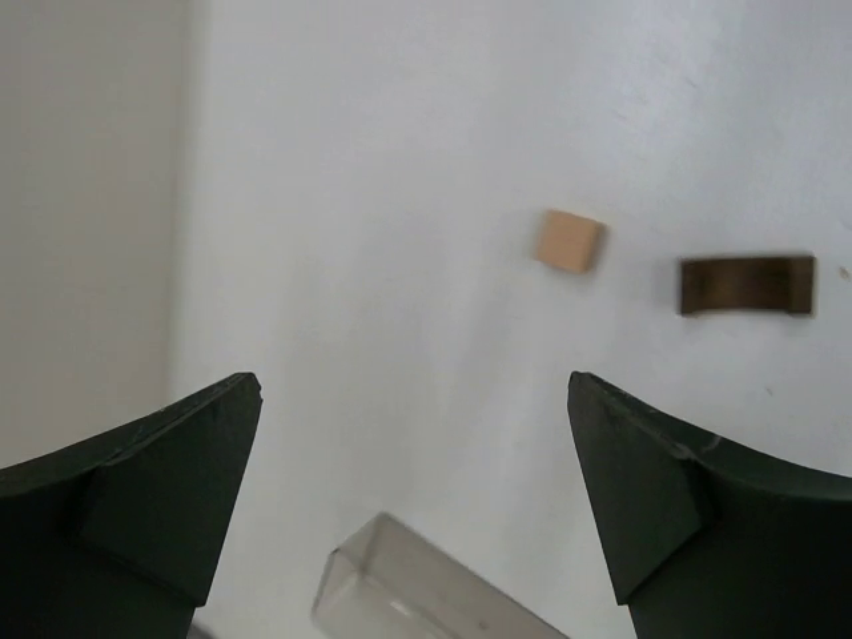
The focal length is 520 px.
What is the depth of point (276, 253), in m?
0.437
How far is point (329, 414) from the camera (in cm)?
43.8
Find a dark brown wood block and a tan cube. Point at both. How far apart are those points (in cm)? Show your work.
Dark brown wood block: at (776, 282), depth ≈ 26.1 cm
Tan cube: at (569, 236), depth ≈ 29.6 cm
Gap across the image ≈ 10.1 cm
Depth gap = 29.6 − 26.1 = 3.5 cm
Distance = √(gap across the image² + depth gap²) = √(10.1² + 3.5²) = 10.7 cm
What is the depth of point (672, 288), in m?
0.301
